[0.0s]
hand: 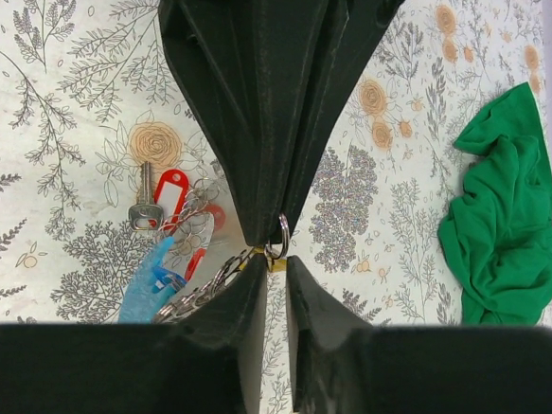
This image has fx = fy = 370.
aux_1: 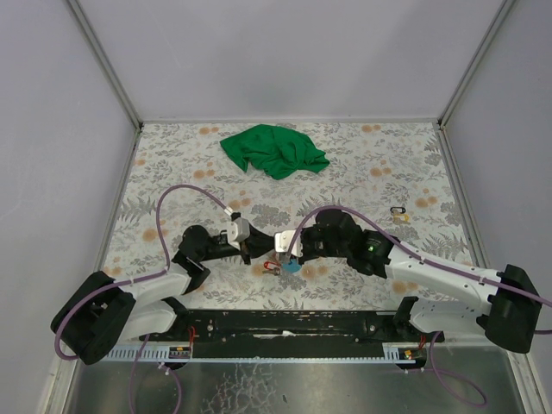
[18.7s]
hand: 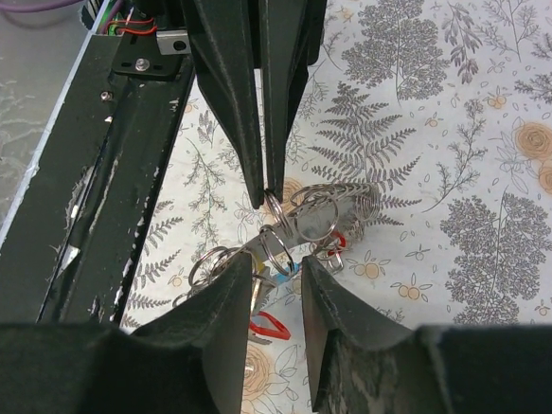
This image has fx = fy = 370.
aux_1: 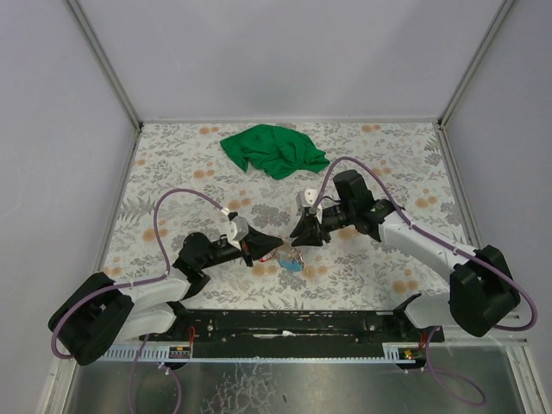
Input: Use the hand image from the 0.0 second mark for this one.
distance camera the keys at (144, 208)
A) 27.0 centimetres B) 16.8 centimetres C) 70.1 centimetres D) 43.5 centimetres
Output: A
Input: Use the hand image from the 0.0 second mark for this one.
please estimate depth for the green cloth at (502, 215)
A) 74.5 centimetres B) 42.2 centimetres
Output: B
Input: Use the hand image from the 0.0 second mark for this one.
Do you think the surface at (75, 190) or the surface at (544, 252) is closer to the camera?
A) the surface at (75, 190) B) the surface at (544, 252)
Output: A
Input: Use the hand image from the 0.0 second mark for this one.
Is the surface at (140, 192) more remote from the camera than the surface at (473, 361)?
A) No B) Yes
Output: B
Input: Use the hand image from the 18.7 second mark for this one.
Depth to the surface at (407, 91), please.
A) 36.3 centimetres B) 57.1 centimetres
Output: A
